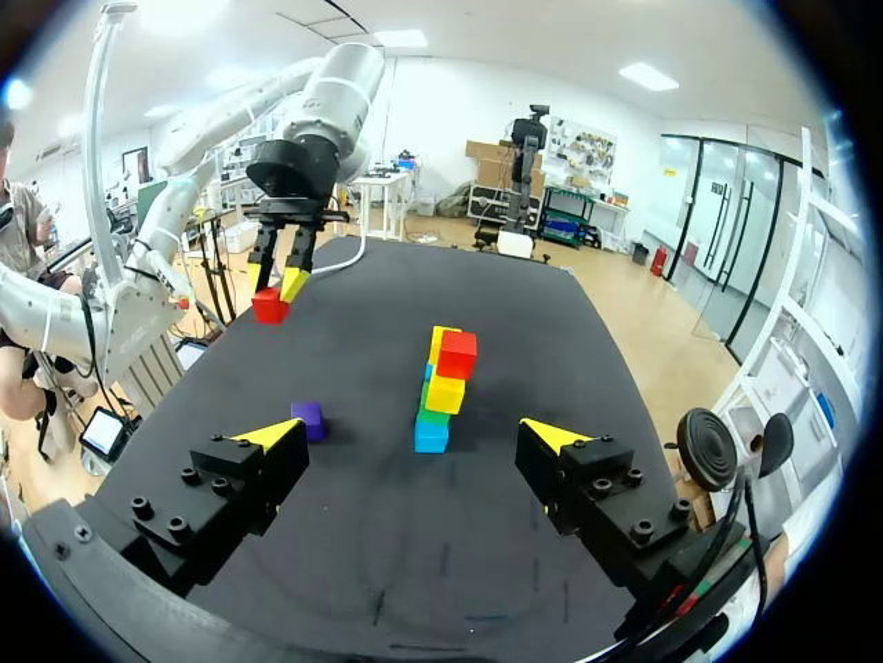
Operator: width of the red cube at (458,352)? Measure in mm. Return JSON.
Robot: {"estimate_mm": 30}
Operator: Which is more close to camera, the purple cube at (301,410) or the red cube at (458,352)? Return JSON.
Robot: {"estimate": "red cube"}
